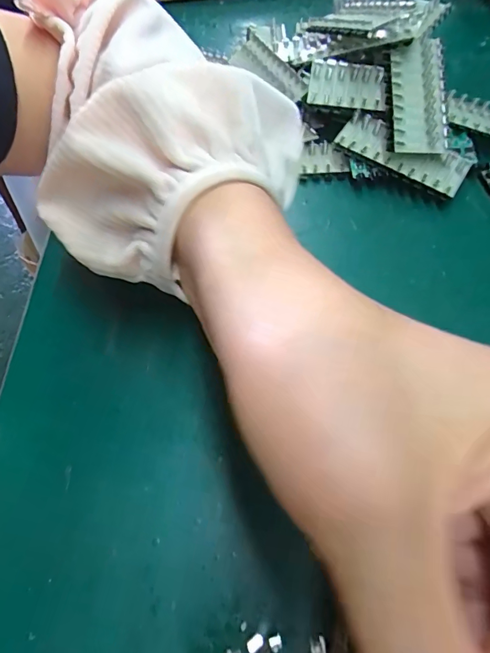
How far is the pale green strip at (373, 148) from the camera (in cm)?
25.8
